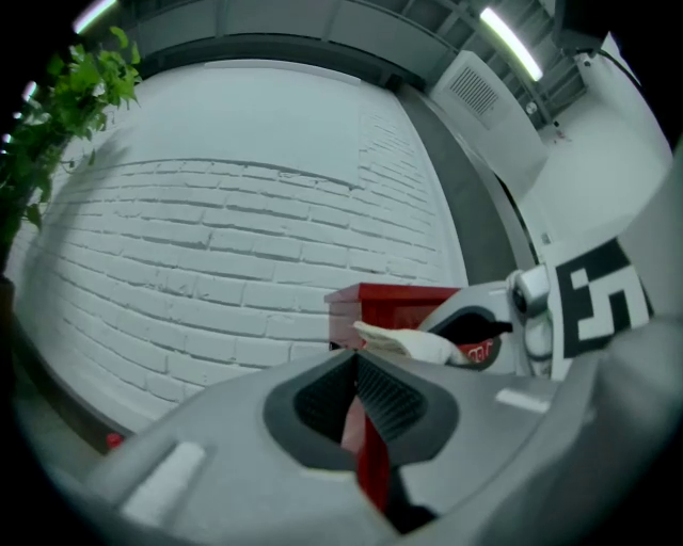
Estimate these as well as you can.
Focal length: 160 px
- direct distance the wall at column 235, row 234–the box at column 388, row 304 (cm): 39.5
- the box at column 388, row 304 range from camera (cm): 17.5
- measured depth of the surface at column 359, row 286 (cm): 15.3
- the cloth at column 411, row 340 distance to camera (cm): 10.3
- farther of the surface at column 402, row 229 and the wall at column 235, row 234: surface at column 402, row 229
